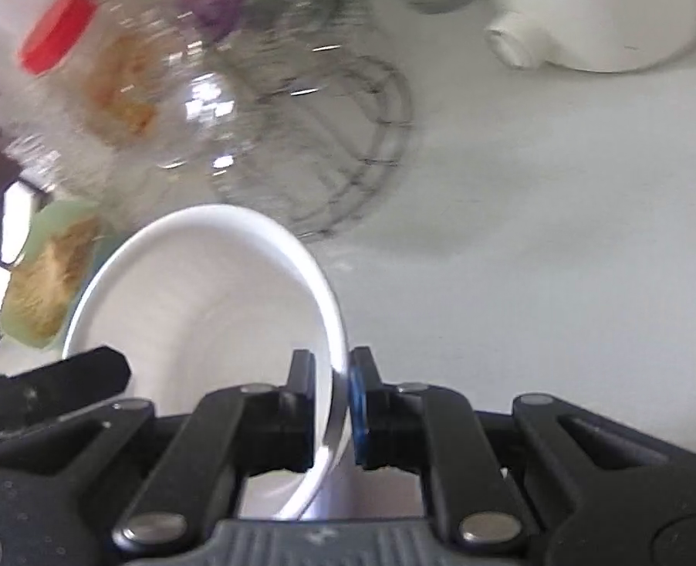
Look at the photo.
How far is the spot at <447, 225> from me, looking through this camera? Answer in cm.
34.9 cm
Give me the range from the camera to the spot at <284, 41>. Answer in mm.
359 mm
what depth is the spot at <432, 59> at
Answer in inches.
15.9 in
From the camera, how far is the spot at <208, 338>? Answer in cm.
18.6 cm
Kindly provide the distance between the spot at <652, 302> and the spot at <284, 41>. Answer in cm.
28.2 cm
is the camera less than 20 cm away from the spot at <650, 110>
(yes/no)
no
